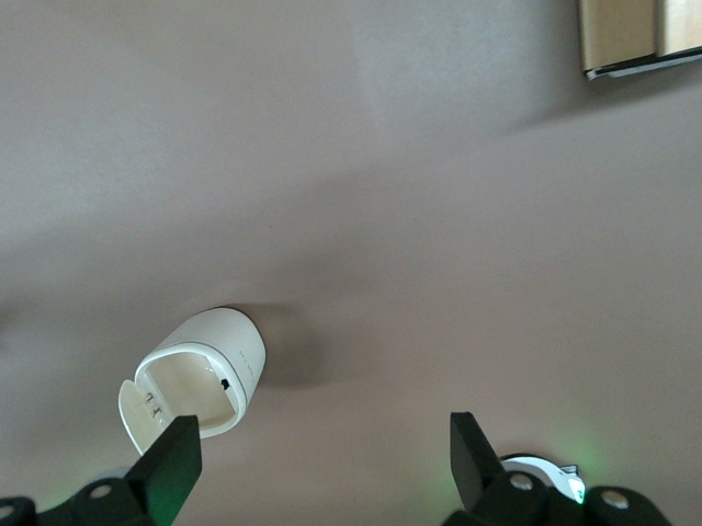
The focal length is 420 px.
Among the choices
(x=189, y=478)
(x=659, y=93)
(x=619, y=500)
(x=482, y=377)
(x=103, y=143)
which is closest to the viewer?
(x=619, y=500)

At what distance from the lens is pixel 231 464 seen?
2.385 feet

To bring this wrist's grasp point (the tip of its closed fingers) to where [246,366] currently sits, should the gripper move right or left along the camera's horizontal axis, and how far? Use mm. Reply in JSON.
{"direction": "left", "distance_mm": 133}

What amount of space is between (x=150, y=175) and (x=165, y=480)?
54.0cm

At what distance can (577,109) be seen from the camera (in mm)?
504

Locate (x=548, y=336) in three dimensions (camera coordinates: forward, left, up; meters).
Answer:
(0.605, -0.277, -0.105)

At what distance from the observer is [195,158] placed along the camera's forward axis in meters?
0.558

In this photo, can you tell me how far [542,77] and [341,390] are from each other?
512mm

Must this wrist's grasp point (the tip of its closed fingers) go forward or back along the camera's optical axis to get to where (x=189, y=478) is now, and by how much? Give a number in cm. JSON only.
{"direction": "back", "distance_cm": 2.7}

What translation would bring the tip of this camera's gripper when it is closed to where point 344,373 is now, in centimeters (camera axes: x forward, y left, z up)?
(49.4, 0.7, -11.5)

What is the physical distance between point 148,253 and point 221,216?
127mm

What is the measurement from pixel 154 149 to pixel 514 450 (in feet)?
2.306

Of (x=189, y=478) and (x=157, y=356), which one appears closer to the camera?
(x=189, y=478)

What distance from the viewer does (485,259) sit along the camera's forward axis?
1.883 ft

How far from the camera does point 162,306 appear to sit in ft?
2.081

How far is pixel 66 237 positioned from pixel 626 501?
71.2 centimetres

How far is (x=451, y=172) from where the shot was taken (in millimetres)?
540

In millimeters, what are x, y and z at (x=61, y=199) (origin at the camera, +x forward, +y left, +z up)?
(590, 415, 90)

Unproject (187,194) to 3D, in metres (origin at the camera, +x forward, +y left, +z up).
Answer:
(0.574, 0.230, 0.095)

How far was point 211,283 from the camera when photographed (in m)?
0.616

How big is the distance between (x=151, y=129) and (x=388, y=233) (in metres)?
0.340

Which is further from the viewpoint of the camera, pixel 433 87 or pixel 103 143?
pixel 103 143

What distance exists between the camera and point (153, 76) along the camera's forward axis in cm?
52.7

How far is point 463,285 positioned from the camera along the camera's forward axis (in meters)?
0.588

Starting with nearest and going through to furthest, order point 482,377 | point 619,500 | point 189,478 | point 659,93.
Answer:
point 619,500 < point 189,478 < point 659,93 < point 482,377

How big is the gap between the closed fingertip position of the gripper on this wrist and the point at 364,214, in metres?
0.428
